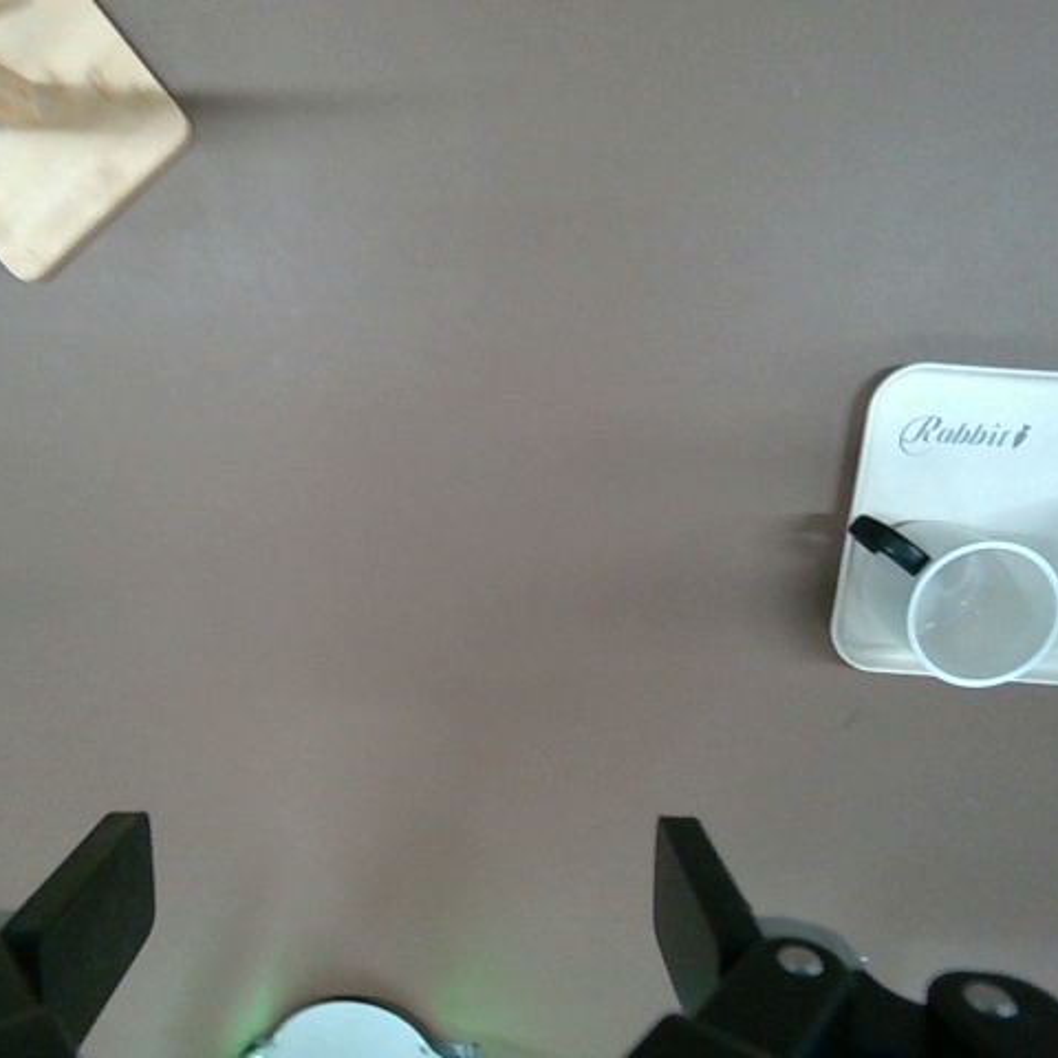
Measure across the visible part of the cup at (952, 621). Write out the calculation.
Actual size: about 10.5 cm
Endpoints: (948, 681), (960, 525)
Size in pixels = sqrt((960 - 948)^2 + (681 - 525)^2) = 156 px
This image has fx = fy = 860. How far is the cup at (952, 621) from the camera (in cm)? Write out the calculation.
Depth = focal length * actual size / size in pixels = 860 * 10.5 / 156 = 57.9 cm
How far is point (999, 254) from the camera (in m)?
0.563
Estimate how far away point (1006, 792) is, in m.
0.648
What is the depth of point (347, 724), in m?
0.656
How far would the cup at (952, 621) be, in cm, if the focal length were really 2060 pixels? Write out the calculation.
Depth = focal length * actual size / size in pixels = 2060 * 10.5 / 156 = 138.7 cm
